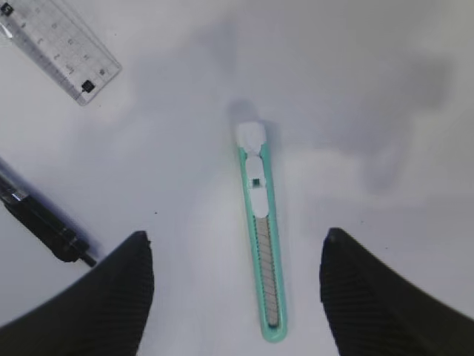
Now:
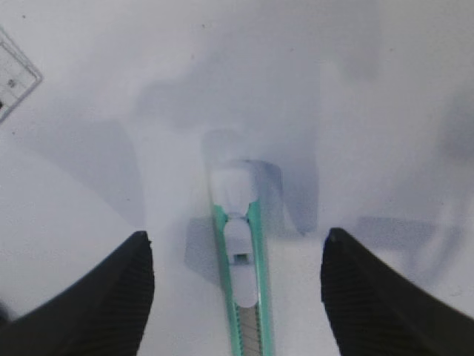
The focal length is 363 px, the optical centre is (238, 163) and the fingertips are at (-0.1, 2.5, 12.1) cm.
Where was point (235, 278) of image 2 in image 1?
[253, 197]
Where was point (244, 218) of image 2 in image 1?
[258, 155]
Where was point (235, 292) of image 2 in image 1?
[253, 207]
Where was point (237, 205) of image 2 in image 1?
[253, 146]
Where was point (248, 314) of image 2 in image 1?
[262, 222]
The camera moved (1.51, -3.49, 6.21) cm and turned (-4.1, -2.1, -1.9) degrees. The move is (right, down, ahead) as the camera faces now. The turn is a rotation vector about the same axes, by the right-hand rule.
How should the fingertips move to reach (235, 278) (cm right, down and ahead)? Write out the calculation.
Match in image 1: (253, 197)
Lens distortion: small
Without the rotation = (253, 197) rotated by (4.1, 2.1, 1.9) degrees = (266, 172)
Parallax in y = 172 - 278 = -106 px
Pixels from centre = 172 - 163 = 9 px
Depth = (focal length * move down - pixels from centre * move ahead) / parallax = (363 * (-3.49) - 9 * 6.21) / (-106) = (-1266.87 - 55.89) / (-106) = -1322.76 / (-106) = 12.5 cm
Right of the camera = (x - centre x) * depth / focal length = (235 - 238) * 12.5 / 363 = -0.1 cm
Down from the camera = (y - centre y) * depth / focal length = (278 - 163) * 12.5 / 363 = 4.0 cm
From the fingertips = (right, down, depth) - fingertips = (-0.1, 4.0, 12.5) - (-0.1, 2.5, 12.1) = (0.0, 1.5, 0.4) cm
Would the fingertips close on that exact spot? maybe
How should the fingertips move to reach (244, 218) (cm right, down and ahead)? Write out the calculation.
Match in image 1: (258, 155)
Lens distortion: small
Without the rotation = (258, 155) rotated by (4.1, 2.1, 1.9) degrees = (272, 130)
Parallax in y = 130 - 218 = -88 px
Pixels from centre = 130 - 163 = -33 px
Depth = (focal length * move down - pixels from centre * move ahead) / parallax = (363 * (-3.49) - (-33) * 6.21) / (-88) = (-1266.87 - (-204.93)) / (-88) = -1061.94 / (-88) = 12.1 cm
Right of the camera = (x - centre x) * depth / focal length = (244 - 238) * 12.1 / 363 = 0.2 cm
Down from the camera = (y - centre y) * depth / focal length = (218 - 163) * 12.1 / 363 = 1.8 cm
From the fingertips = (right, down, depth) - fingertips = (0.2, 1.8, 12.1) - (-0.1, 2.5, 12.1) = (0.3, -0.7, 0.0) cm
Would the fingertips close on that exact spot? yes
